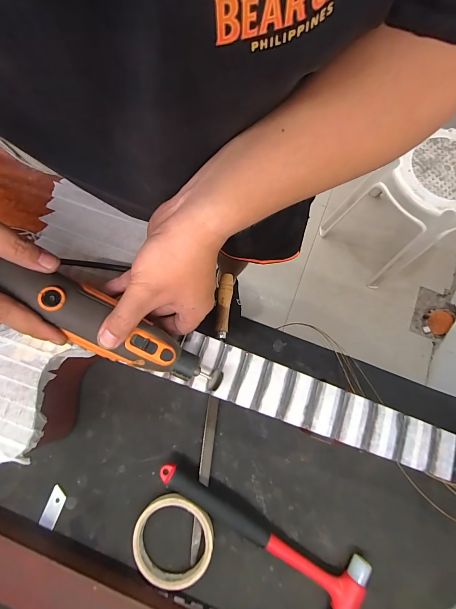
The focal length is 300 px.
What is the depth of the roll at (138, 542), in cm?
34.6
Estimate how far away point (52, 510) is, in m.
0.360
